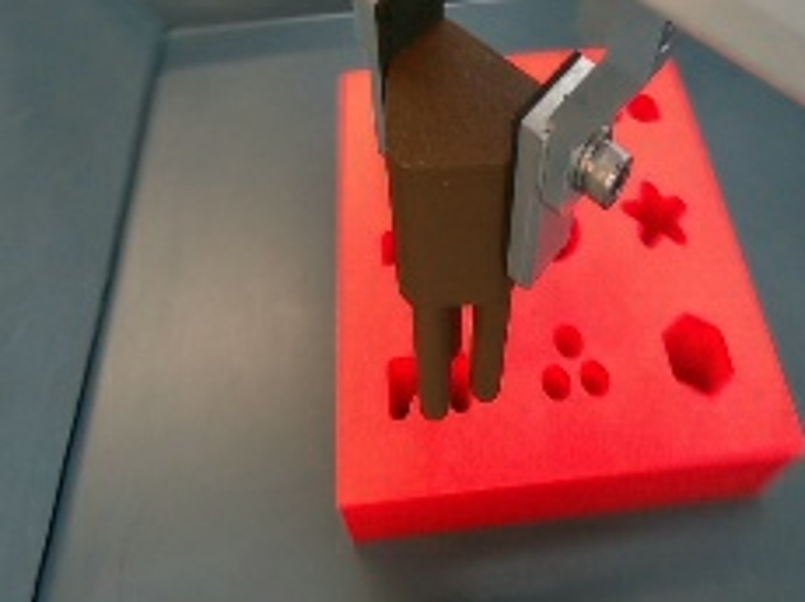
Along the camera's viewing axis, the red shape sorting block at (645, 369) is twenty-eight centimetres out.
